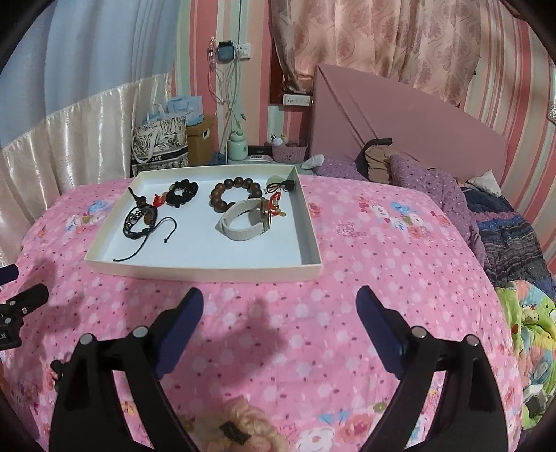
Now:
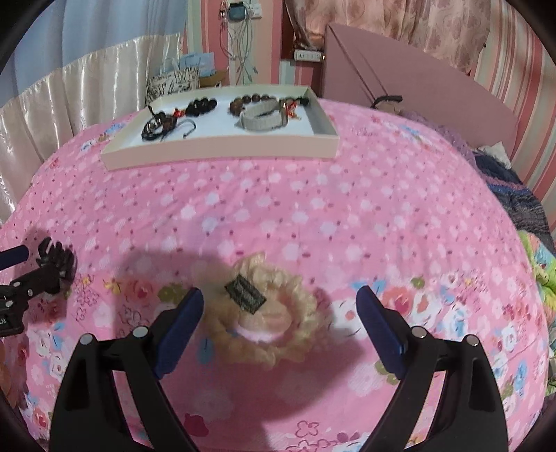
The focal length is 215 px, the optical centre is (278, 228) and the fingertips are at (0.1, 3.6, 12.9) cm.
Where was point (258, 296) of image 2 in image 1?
[244, 434]
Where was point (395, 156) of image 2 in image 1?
[380, 265]
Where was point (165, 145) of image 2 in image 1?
[147, 267]
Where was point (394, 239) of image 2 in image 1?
[364, 370]
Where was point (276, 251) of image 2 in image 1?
[258, 394]
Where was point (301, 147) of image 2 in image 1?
[283, 275]
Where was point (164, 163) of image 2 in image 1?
[148, 279]
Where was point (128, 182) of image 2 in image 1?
[117, 295]
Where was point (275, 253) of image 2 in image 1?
[257, 395]
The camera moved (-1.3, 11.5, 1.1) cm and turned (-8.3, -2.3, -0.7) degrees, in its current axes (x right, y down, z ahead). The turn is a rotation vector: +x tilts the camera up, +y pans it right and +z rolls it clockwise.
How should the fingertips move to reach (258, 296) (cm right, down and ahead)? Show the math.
In image 1: (244, 434)
Lens distortion: too large to triangulate
Estimated depth ≈ 12.9 cm
Right of the camera ≈ -1.3 cm
Down from the camera ≈ 4.3 cm
Offset = (right, down, depth) − fingertips = (-1.3, 4.3, 12.9) − (0.1, 3.6, 12.9) = (-1.4, 0.7, 0.0) cm
If I closed now, would that point be between the fingertips? yes
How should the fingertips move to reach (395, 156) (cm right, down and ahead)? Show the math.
In image 1: (380, 265)
Lens distortion: too large to triangulate
Estimated depth ≈ 26.4 cm
Right of the camera ≈ 16.9 cm
Down from the camera ≈ -10.3 cm
Offset = (right, down, depth) − fingertips = (16.9, -10.3, 26.4) − (0.1, 3.6, 12.9) = (16.8, -13.9, 13.5) cm
If I closed now, would that point be between the fingertips? no
